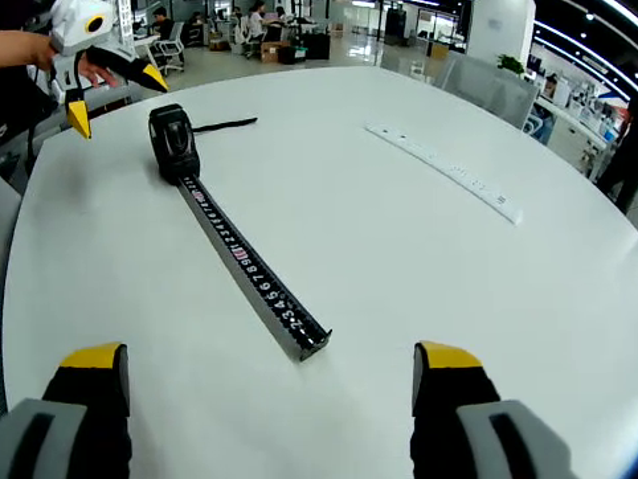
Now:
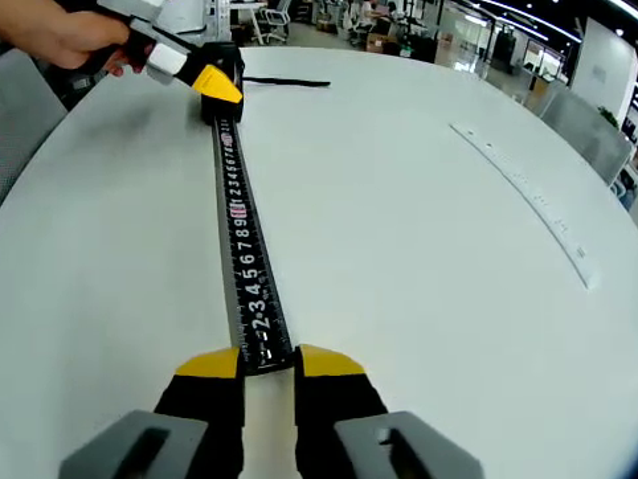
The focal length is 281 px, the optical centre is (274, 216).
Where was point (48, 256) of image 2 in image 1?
[85, 336]
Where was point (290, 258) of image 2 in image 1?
[286, 273]
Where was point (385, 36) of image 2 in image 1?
[278, 42]
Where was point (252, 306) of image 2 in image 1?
[284, 315]
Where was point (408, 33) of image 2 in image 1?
[299, 34]
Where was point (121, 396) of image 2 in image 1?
[215, 414]
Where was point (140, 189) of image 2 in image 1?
[142, 255]
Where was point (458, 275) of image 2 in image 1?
[404, 247]
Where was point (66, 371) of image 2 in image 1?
[158, 419]
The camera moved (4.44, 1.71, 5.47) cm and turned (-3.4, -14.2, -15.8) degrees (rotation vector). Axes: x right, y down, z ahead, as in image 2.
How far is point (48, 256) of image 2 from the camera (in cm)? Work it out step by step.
Same point in image 1: (85, 336)
Lens distortion: too large to triangulate
Depth by eye ≈ 15.8 cm
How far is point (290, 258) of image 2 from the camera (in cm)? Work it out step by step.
Same point in image 1: (286, 273)
Lens distortion: small
With the camera's turn undone = (286, 273) rotated by (3.4, 14.2, 15.8) degrees = (342, 269)
Shift in x = 342 − 290 = 52 px
Pixels from centre = 342 − 274 = 68 px
Depth = (focal length × move right − pixels from centre × move ahead) / shift = (281 × 4.44 − 68 × 5.47) / 52 = (1247.64 − 371.96) / 52 = 875.68 / 52 = 16.8 cm
